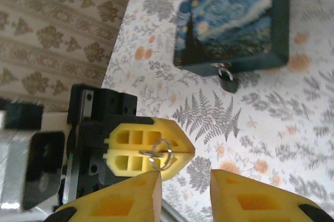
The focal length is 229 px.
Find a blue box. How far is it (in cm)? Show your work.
Location: (231, 22)
Endpoints: (173, 62), (289, 10)
Span in the image = sqrt((289 - 173)^2 + (62 - 10)^2) = 127 px
Physical span ≈ 20.0 cm
Distance from the camera = focal length * physical span / span in the image = 229 * 20.0 / 127 = 36.1 cm
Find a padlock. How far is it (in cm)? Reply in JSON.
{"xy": [227, 79], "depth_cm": 37.3}
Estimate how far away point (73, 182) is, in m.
0.169
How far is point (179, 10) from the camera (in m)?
0.414
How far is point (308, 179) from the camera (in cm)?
29.4
